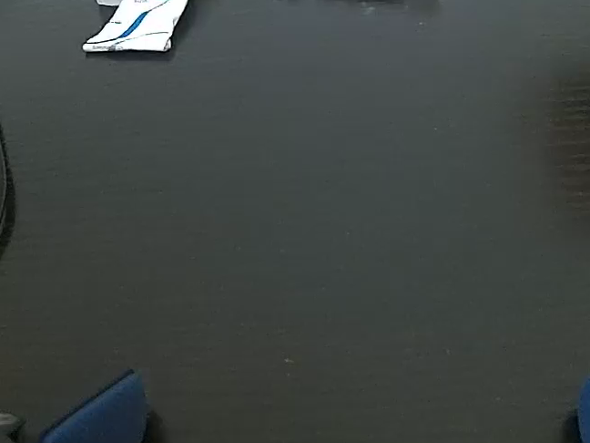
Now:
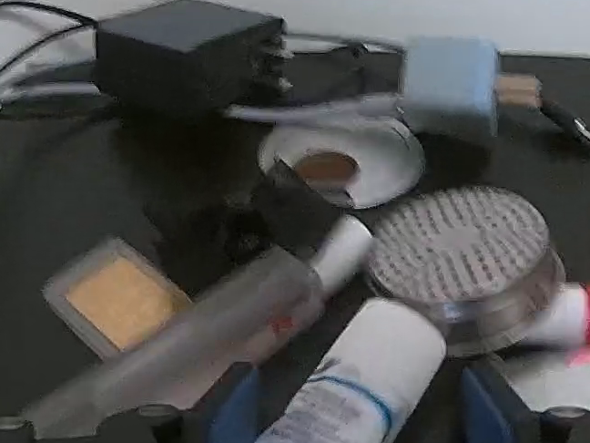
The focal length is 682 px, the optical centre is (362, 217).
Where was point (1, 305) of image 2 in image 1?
out of view
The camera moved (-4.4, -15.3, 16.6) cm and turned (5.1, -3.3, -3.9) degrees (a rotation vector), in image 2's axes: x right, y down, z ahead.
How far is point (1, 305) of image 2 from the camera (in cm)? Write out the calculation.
Same point in image 1: out of view, so can't triangulate
Depth by eye ≈ 19.2 cm
